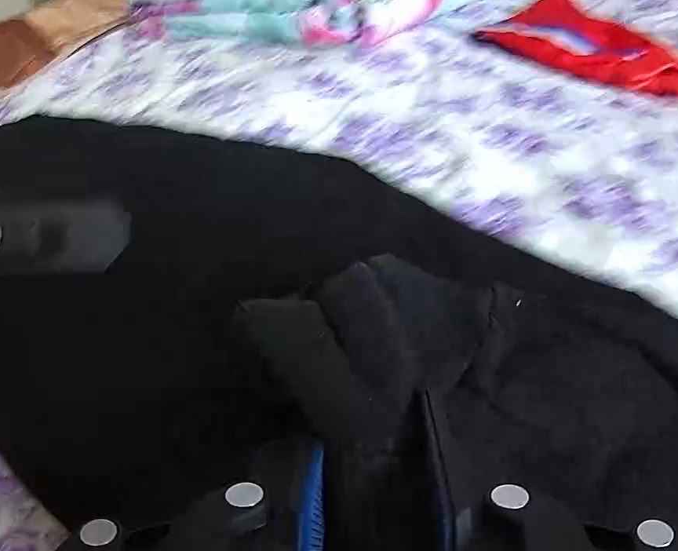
Q: Of pixel (649,176) and pixel (652,384), which one is farther from the camera?
A: Pixel (649,176)
Q: Would you say pixel (213,49) lies more than 0.4m from where the camera is? Answer yes or no.
A: Yes
Q: In this image, which is closer: pixel (493,366) or pixel (182,263)?
A: Pixel (493,366)
Q: Which is farther out, pixel (600,235) or pixel (390,548)?
A: Pixel (600,235)
Q: What distance is there between pixel (649,176) and pixel (213,49)?
A: 0.459m
Q: Estimate the distance that separates pixel (182,263) and pixel (652,384).
A: 0.194m
